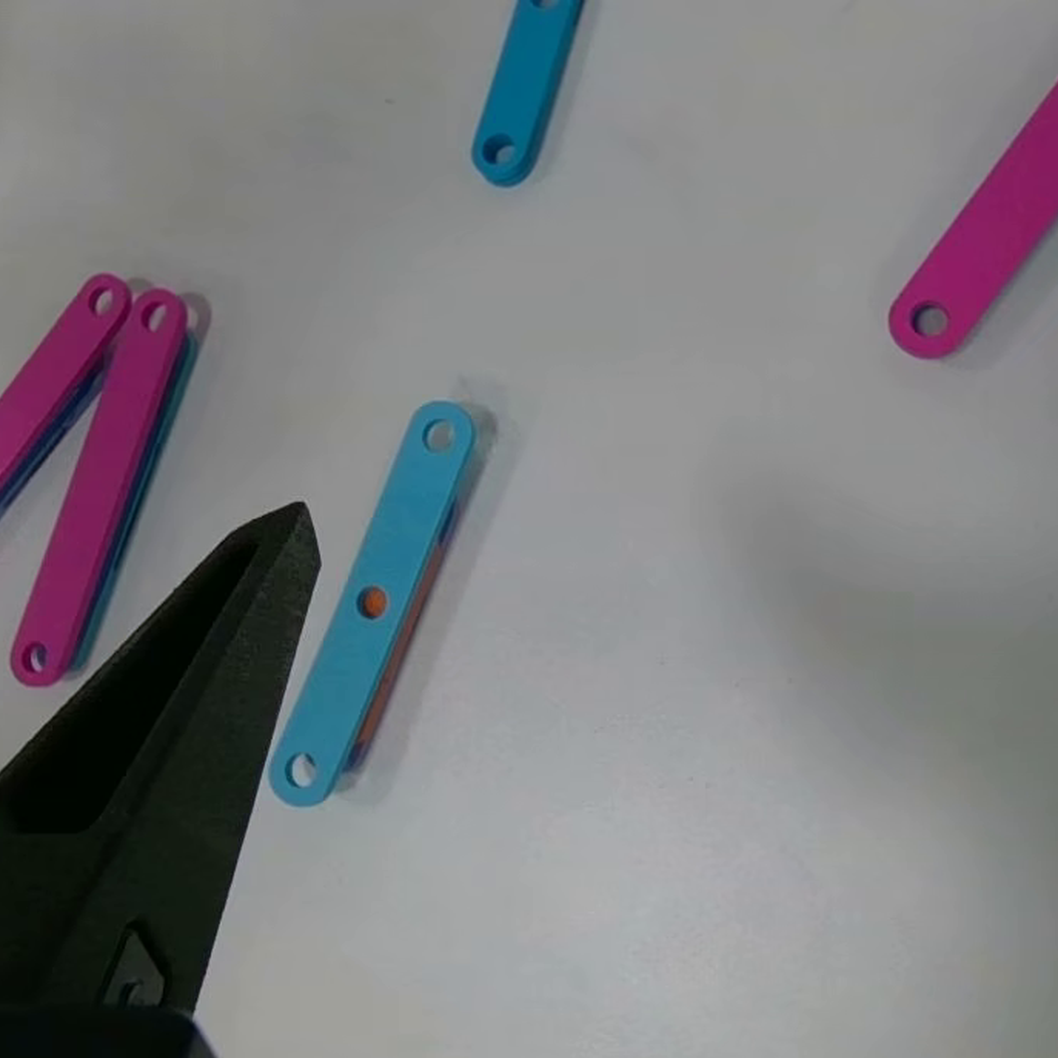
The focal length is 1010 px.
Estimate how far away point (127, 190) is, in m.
0.335
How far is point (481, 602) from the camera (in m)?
0.282
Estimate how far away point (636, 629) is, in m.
0.269
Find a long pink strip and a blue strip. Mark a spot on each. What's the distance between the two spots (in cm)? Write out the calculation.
Long pink strip: at (157, 328), depth ~ 31.0 cm
Blue strip: at (527, 82), depth ~ 29.3 cm
Gap in the image plane ~ 13.5 cm
Depth gap = 31.0 - 29.3 = 1.7 cm
Total distance = sqrt(gap in the image plane**2 + depth gap**2) = sqrt(13.5**2 + 1.7**2) = 13.6 cm
